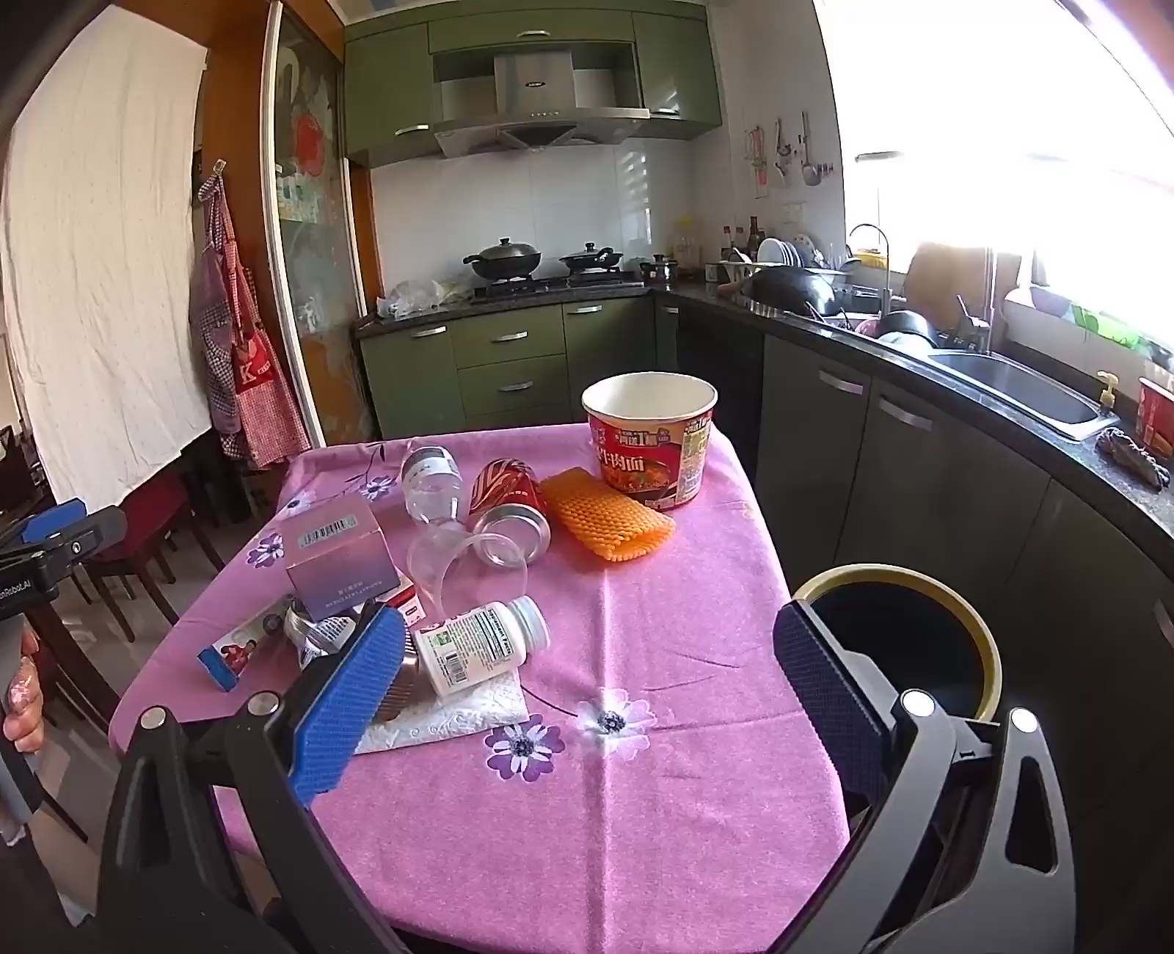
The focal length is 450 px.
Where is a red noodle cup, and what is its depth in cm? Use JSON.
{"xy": [650, 437], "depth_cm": 39.2}
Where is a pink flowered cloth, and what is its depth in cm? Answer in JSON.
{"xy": [661, 808], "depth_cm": 19.2}
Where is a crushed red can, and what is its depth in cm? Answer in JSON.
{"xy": [511, 500], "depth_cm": 36.8}
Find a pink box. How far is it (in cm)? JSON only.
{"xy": [334, 558], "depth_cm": 27.6}
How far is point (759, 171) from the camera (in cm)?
153.2
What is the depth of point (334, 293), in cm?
147.6
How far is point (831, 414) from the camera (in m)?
0.82
